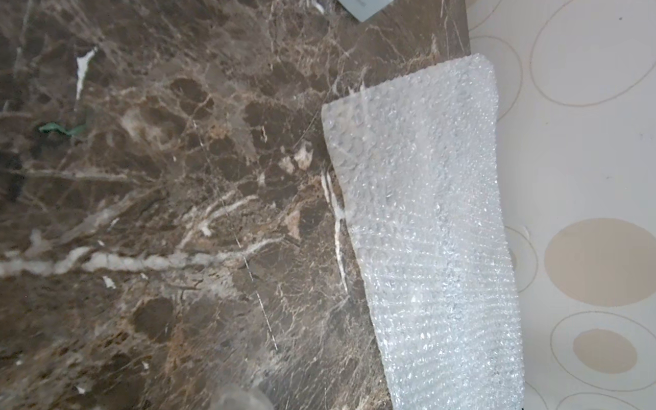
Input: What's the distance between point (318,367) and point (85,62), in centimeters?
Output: Somewhere around 17.3 cm.
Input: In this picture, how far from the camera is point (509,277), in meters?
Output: 0.470 m or so.
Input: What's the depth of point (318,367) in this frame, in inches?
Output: The camera is 7.5 in from point (318,367).
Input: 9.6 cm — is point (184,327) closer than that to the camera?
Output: no
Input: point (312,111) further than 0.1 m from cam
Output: yes
